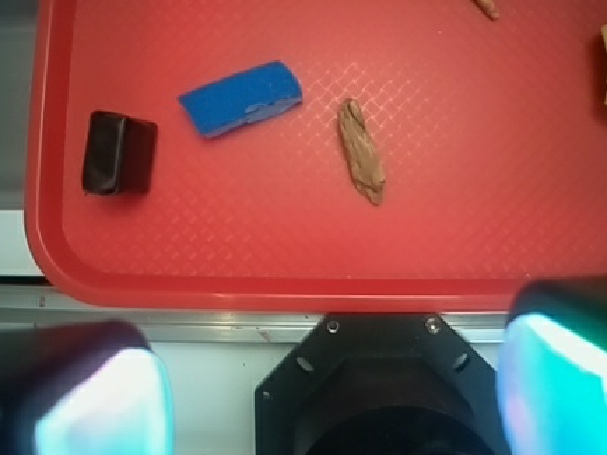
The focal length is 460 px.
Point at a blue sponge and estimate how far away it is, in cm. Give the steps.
Location: (242, 97)
Edge pixels: (189, 117), (296, 81)
Span in the image = √((296 - 189)² + (117 - 81)²) = 113 px
Real span ≈ 7.0 cm
Distance = focal length × real span / span in the image = 460 × 7.0 / 113 = 28.5 cm
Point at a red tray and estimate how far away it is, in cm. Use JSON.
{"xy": [336, 262], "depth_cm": 29.8}
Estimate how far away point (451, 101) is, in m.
0.306
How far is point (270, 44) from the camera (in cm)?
30.9
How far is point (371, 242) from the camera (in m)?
0.299
